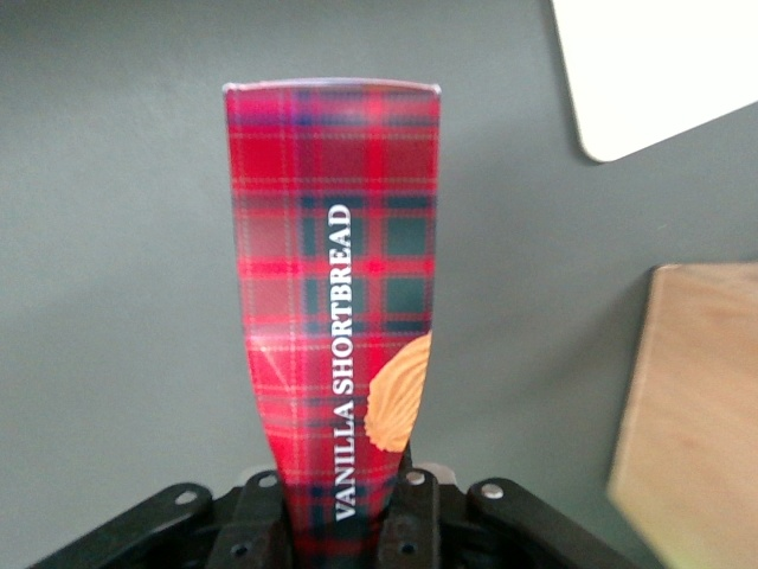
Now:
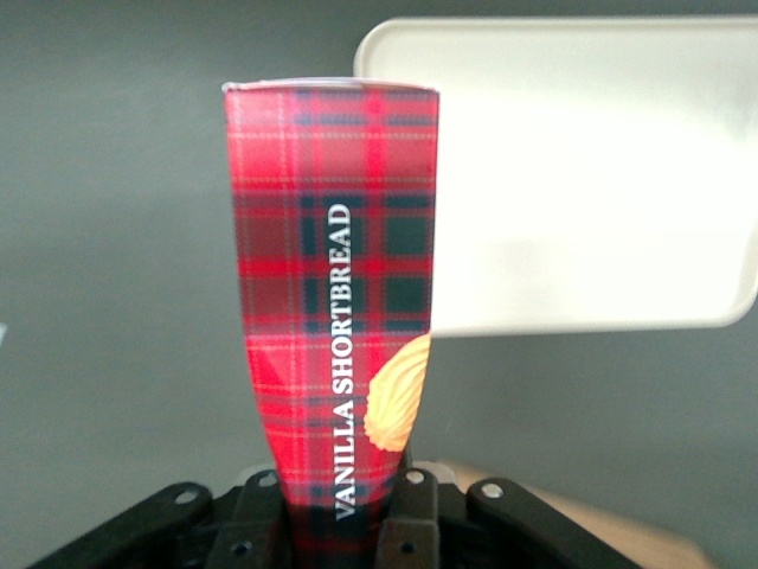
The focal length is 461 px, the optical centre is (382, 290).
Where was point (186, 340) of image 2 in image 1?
[446, 227]
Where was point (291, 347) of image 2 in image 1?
moved
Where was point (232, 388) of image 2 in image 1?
[489, 256]
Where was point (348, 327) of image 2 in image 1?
moved
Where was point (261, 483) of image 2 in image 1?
on the gripper
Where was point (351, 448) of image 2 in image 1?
moved
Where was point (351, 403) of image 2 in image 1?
moved
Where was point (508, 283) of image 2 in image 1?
[690, 85]
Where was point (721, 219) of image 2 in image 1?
out of view
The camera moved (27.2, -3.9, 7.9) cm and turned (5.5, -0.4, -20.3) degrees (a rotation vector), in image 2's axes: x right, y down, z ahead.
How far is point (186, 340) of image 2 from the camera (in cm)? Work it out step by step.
In image 1: (446, 227)
Lens distortion: small
With the camera's turn undone = (446, 227) rotated by (-5.5, 0.4, 20.3) degrees = (459, 297)
Disparity in x = 459 − 186 = 273 px
Pixels from centre = 459 − 382 = 77 px
Depth = (focal length × move right − pixels from centre × move ahead) / disparity = (461 × 27.2 − 77 × 7.9) / 273 = (12539.2 − 608.3) / 273 = 11930.9 / 273 = 43.7 cm
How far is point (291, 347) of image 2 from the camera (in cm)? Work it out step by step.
In image 1: it moved, so can't triangulate
Depth by eye ≈ 8.7 cm
